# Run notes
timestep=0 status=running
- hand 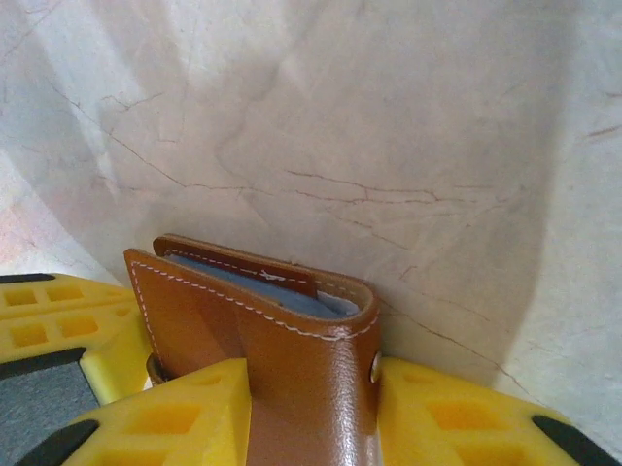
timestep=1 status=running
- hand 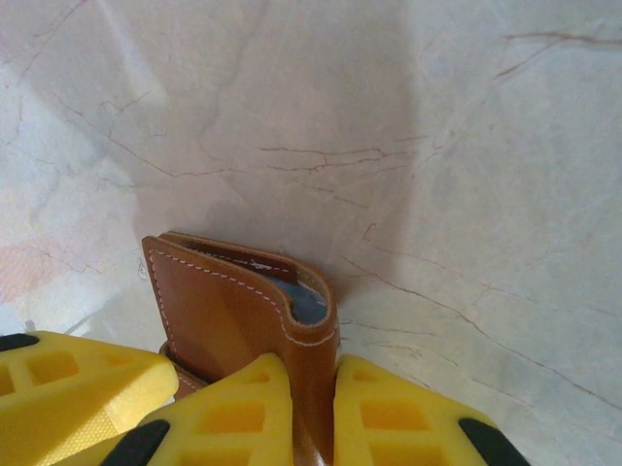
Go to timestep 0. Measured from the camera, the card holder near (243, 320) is 8.4 centimeters away.
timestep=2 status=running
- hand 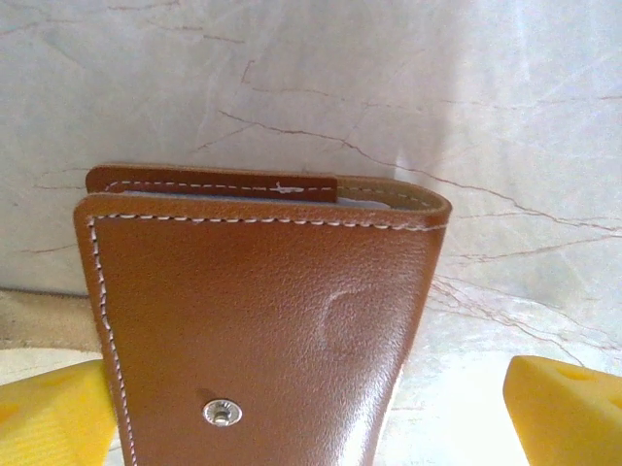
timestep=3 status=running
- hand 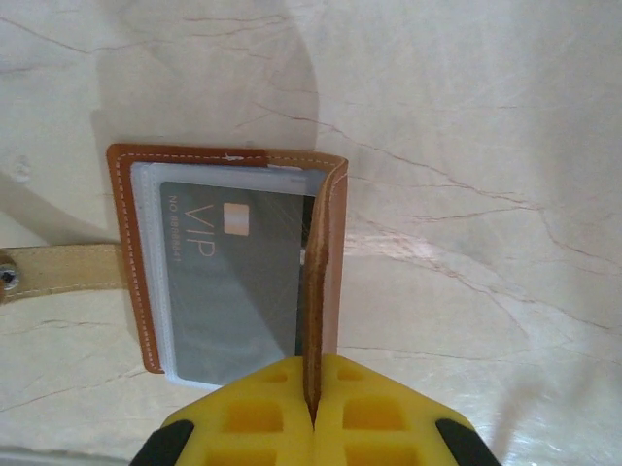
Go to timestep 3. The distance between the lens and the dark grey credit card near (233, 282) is 13.7 centimeters.
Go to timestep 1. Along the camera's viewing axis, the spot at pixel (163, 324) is 12.2 centimeters out.
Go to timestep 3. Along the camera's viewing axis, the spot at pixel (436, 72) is 11.8 centimeters out.
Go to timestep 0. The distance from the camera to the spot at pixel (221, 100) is 8.2 centimeters.
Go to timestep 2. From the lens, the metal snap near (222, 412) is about 9.3 centimeters away.
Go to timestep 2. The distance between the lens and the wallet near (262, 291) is 7.7 centimeters.
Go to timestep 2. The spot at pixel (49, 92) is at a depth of 8.1 centimeters.
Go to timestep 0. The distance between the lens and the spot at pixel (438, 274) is 7.2 centimeters.
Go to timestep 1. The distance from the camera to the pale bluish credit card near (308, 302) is 8.2 centimeters.
